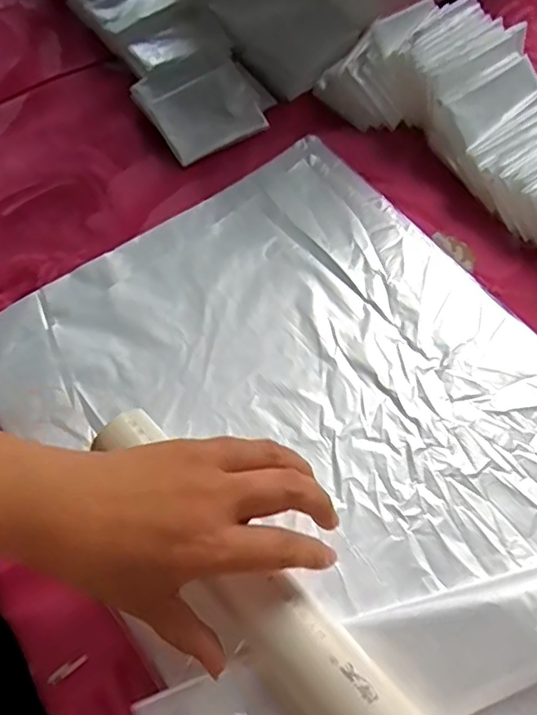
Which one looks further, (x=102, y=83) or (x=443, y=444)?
(x=102, y=83)

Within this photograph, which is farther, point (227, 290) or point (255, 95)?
point (255, 95)

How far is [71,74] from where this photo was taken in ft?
1.71

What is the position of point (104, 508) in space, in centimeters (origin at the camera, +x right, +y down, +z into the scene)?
(-7.0, 6.4, 24.9)

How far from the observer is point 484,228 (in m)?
0.44

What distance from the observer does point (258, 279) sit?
0.42 m

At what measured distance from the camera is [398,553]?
1.086ft

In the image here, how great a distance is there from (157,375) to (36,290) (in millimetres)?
117

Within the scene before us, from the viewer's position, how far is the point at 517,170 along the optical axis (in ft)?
1.36

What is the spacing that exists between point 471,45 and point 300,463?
361 millimetres

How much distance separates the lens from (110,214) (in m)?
0.45

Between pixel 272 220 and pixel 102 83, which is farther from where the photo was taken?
pixel 102 83

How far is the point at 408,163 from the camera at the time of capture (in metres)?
0.47

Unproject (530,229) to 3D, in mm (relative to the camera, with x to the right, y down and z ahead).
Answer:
(191, -93, 424)

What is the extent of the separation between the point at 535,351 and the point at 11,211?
15.85 inches

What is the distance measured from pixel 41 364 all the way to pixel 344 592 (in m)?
0.24

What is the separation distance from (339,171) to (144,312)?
0.630ft

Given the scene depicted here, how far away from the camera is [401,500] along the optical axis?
13.55 inches

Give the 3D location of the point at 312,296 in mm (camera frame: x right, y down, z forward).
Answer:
(31, -43, 413)

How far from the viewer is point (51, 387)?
38.3 centimetres

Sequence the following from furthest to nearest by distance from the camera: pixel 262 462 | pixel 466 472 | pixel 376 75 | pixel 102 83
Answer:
pixel 102 83
pixel 376 75
pixel 466 472
pixel 262 462

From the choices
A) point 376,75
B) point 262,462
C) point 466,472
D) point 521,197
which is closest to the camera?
point 262,462

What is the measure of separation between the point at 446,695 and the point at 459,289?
0.826 feet
